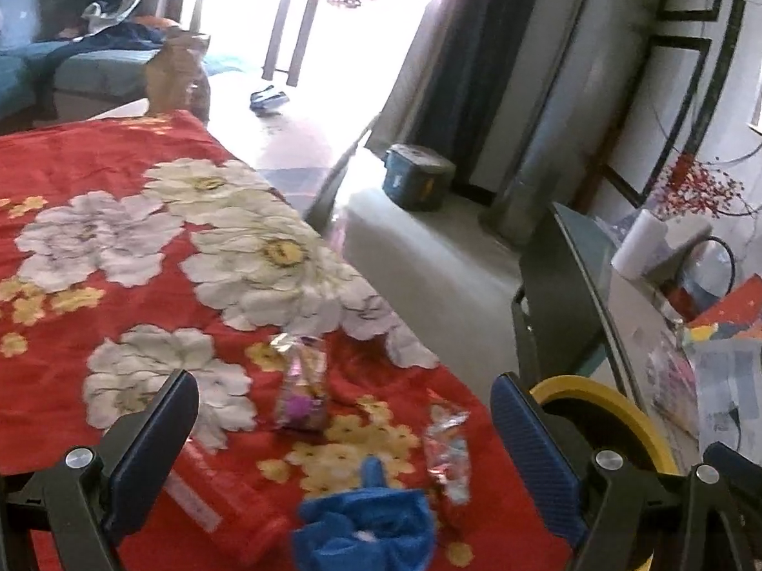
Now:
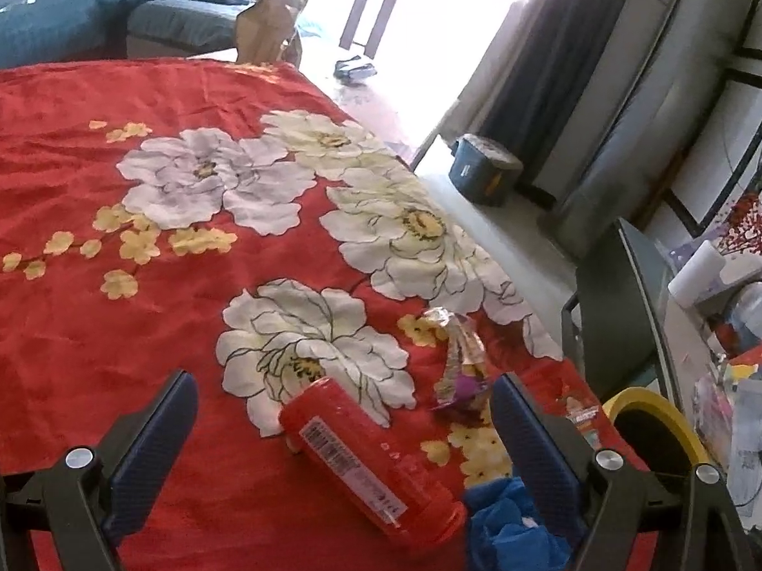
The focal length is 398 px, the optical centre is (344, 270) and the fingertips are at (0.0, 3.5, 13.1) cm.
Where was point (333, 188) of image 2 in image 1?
[198, 232]
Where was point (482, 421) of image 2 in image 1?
[328, 438]
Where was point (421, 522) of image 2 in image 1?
[237, 532]
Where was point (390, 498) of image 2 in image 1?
[207, 510]
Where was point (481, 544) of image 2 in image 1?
[308, 556]
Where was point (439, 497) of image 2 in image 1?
[253, 511]
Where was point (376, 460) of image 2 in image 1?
[193, 477]
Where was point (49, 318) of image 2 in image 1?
out of view
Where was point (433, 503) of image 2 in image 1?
[246, 515]
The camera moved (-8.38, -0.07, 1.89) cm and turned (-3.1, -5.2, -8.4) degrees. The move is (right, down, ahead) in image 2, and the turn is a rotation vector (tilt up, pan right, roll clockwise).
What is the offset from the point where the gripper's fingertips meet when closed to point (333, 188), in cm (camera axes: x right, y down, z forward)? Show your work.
In image 1: (198, 232)
Lens distortion: too large to triangulate
Depth ≈ 33.5 cm
Right of the camera = (x − centre x) × depth ÷ focal length = (333 − 344) × 33.5 ÷ 398 = -0.9 cm
Down from the camera = (y − centre y) × depth ÷ focal length = (188 − 270) × 33.5 ÷ 398 = -6.9 cm
Offset = (right, down, depth) − fingertips = (-0.9, -6.9, 33.5) − (0.0, 3.5, 13.1) = (-0.9, -10.4, 20.4) cm
Would closing now pinch that exact spot? no
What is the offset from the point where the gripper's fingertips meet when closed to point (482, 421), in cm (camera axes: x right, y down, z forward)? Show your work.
In image 1: (328, 438)
Lens distortion: too large to triangulate
Depth ≈ 21.2 cm
Right of the camera ≈ 8.1 cm
Down from the camera ≈ 8.9 cm
Offset = (right, down, depth) − fingertips = (8.1, 8.9, 21.2) − (0.0, 3.5, 13.1) = (8.1, 5.4, 8.1) cm
Would closing now pinch that exact spot? no
